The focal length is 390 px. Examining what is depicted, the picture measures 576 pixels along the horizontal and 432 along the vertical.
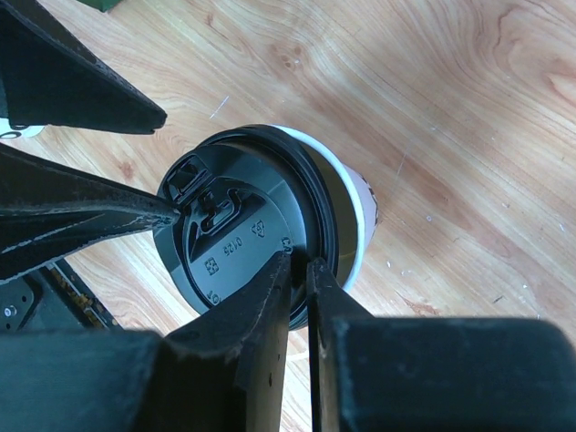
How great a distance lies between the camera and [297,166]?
15.3 centimetres

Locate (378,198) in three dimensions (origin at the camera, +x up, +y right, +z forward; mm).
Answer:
(12, 61, 258)

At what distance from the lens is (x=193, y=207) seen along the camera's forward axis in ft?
0.560

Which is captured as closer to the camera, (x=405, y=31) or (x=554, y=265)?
(x=554, y=265)

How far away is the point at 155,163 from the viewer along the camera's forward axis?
33.0 centimetres

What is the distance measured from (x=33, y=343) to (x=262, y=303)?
0.062 metres

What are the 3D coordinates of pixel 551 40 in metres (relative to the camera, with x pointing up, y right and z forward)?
(0.100, 0.150, 0.210)

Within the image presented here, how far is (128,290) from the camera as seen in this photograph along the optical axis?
35.4cm

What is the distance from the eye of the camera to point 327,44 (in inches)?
10.35

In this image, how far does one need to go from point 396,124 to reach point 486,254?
0.100m

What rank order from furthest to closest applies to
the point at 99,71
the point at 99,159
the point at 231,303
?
the point at 99,159 > the point at 99,71 > the point at 231,303

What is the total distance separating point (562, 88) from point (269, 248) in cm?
19.2

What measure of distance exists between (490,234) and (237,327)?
0.665ft

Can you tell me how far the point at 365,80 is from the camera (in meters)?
0.255

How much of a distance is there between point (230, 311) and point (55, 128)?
1.190ft

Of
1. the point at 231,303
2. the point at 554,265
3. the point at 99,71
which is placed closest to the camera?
the point at 231,303

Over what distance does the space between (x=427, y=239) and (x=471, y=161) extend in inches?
2.17

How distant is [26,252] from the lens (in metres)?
0.139

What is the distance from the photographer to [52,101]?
0.146 meters

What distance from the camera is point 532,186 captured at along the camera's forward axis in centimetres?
22.0

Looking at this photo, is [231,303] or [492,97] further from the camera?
[492,97]

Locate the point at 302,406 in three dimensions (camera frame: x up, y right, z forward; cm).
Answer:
(-14.3, 1.1, 29.4)

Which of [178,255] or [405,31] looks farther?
[405,31]
